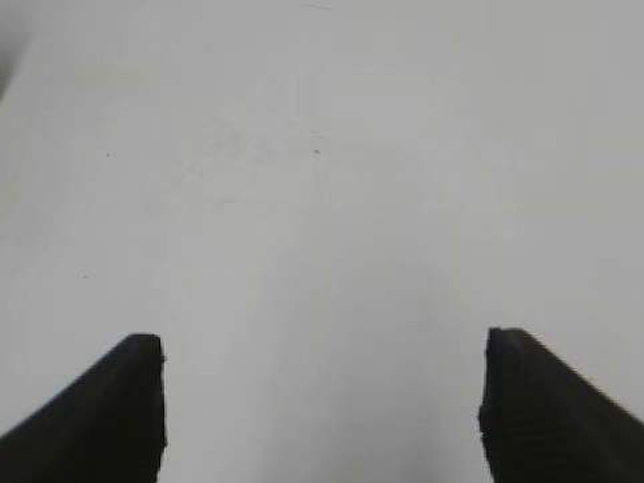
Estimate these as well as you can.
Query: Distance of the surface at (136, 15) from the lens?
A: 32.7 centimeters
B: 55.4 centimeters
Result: B
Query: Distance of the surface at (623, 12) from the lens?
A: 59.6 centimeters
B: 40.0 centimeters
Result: A
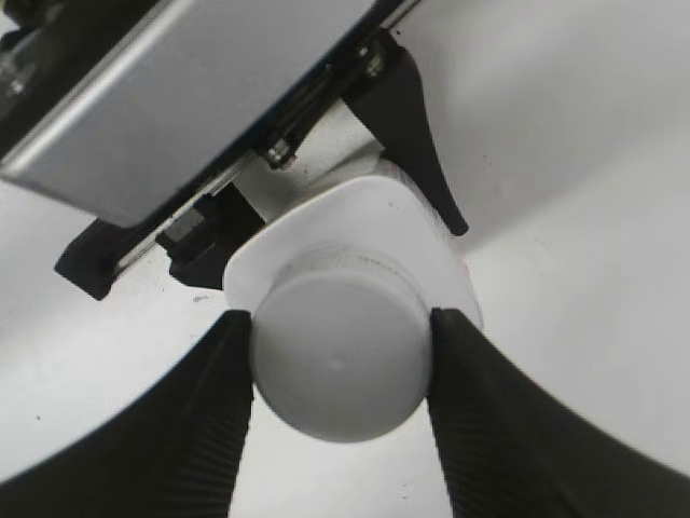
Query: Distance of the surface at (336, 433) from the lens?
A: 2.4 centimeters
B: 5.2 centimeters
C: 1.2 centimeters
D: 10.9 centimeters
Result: D
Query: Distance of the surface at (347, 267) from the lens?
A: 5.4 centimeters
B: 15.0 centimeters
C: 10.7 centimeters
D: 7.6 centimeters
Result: C
